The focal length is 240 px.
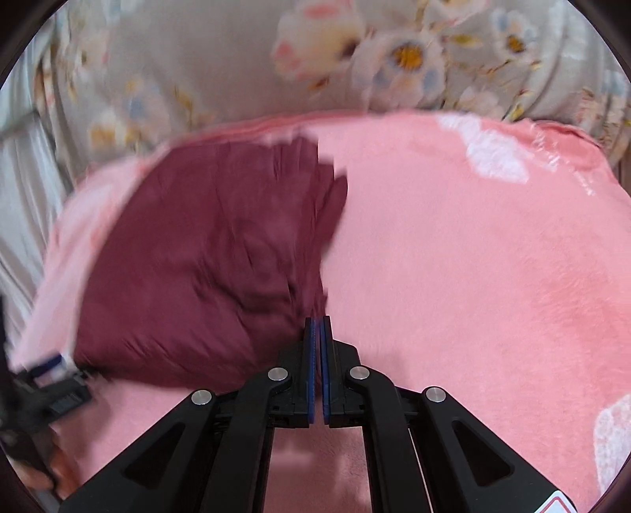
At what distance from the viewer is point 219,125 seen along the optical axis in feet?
1.524

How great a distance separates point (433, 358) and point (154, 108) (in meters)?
0.672

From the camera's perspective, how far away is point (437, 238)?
20.5 cm

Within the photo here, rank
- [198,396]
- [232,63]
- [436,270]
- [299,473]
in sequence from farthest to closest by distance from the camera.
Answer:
[232,63] → [436,270] → [299,473] → [198,396]

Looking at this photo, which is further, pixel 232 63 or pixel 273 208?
pixel 232 63

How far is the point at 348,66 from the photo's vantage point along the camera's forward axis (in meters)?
0.348

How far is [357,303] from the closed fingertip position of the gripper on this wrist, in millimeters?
55

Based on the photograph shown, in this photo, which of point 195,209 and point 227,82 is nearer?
point 195,209

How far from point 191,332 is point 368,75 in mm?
505

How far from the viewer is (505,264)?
16.9 centimetres

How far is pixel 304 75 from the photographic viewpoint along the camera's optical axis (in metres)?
0.364

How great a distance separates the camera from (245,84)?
376 mm

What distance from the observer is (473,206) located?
0.227 meters

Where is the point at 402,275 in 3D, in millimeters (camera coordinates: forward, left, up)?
(185, -67, -9)

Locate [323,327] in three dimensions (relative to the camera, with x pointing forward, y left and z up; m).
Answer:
(0.107, -0.003, -0.028)

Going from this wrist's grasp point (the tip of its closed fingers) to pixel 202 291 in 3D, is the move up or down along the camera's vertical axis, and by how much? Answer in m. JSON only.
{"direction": "up", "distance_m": 0.022}

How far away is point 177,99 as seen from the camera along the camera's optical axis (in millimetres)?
383

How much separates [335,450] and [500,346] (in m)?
0.126

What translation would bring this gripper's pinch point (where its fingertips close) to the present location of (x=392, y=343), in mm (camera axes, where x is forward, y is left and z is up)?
(19, -48, -15)

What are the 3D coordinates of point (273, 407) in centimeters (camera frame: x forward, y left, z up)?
(6.6, 1.3, -4.4)

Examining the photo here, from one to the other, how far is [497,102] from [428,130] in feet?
0.856

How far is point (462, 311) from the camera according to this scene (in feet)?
0.499

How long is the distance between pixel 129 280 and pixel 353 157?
0.317 meters

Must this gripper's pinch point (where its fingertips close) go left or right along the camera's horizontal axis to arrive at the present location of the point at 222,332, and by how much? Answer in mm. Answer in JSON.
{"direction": "left", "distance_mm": 49}

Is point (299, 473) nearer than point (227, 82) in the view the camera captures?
Yes

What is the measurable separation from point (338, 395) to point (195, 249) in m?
0.113

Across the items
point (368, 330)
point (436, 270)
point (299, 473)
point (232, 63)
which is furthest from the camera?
point (232, 63)
